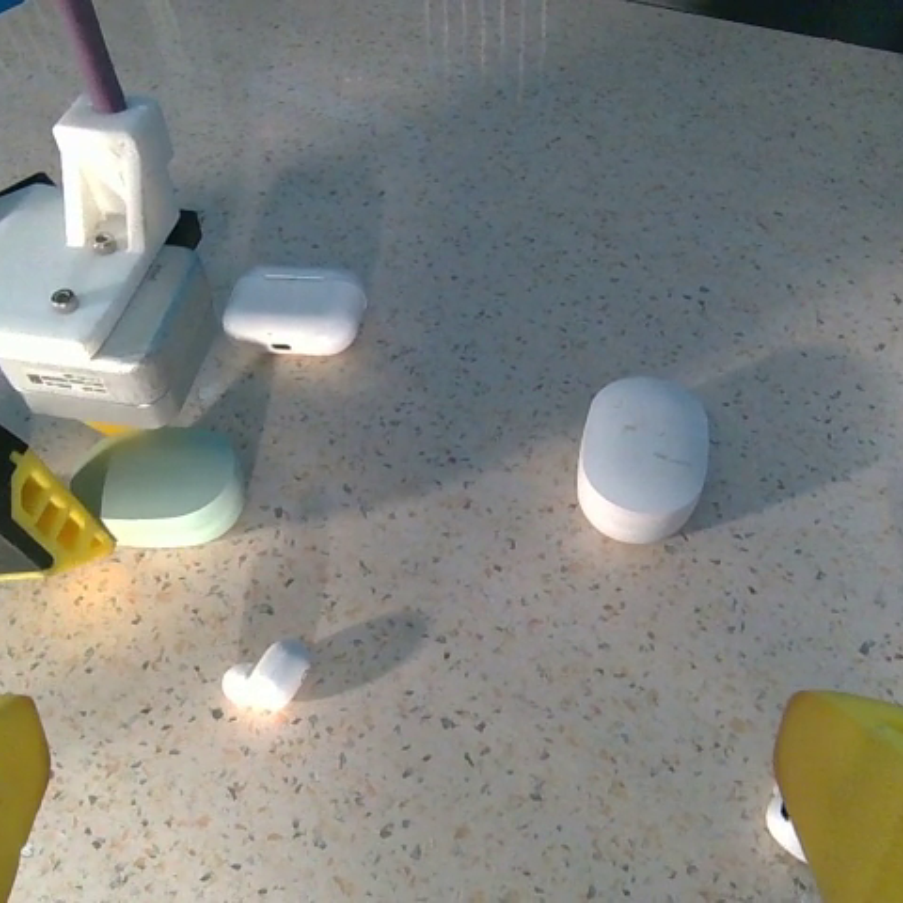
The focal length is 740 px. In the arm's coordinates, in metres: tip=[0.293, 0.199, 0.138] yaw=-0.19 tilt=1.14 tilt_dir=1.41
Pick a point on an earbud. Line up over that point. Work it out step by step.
Earbud: pixel (268, 674)
Where the gripper would land: (443, 897)
Error right in the image ≈ -0.050 m
Error up in the image ≈ 0.057 m
Image right, in the arm's axes = (cos(yaw), sin(yaw)) = (cos(-0.19), sin(-0.19)) = (0.982, -0.189)
Image up, in the arm's axes = (-sin(yaw), cos(yaw)) = (0.189, 0.982)
Move = error right * image right + error up * image up = -0.050 * (0.982, -0.189) + 0.057 * (0.189, 0.982) = (-0.038, 0.065) m
New position = tip + move = (0.293, 0.199) + (-0.038, 0.065) = (0.255, 0.264) m
Length of the move = sqrt((-0.038)^2 + 0.065^2) = 0.075 m
Lined up before the move (within 0.02 m)? 0.075 >= 0.02, so no
